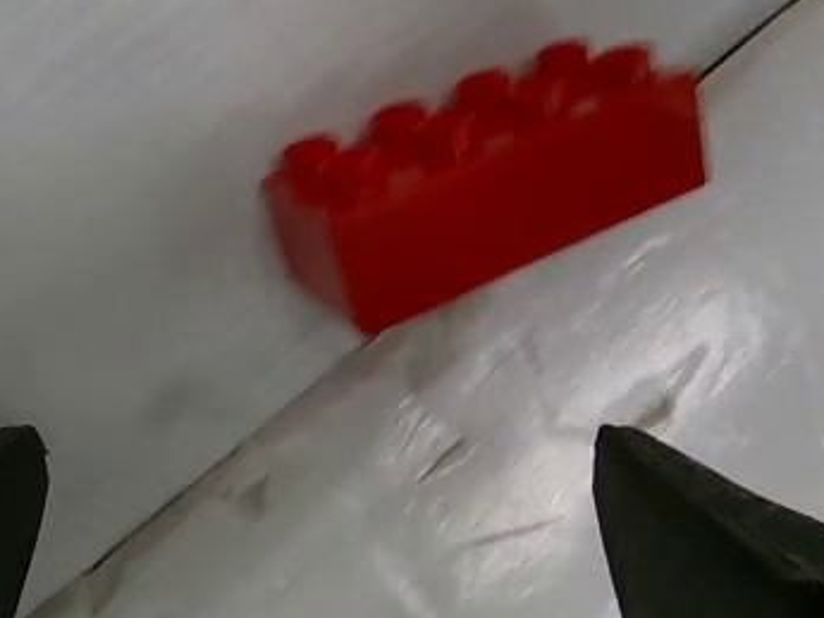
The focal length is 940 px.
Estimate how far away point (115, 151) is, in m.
0.143
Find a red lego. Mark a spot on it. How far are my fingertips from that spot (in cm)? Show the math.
Where the fingertips would meet: at (311, 446), depth ≈ 14.9 cm
Red lego: at (454, 194), depth ≈ 13.5 cm
Ahead = object depth - fingertip depth = 13.5 - 14.9 = -1.4 cm
Right of the fingertips ≈ 2.1 cm
Down from the fingertips ≈ -3.8 cm
Total distance = sqrt(ahead^2 + right^2 + down^2) = sqrt((-1.4)^2 + 2.1^2 + (-3.8)^2) = 4.6 cm
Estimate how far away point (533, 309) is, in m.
0.179
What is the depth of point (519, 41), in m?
0.162
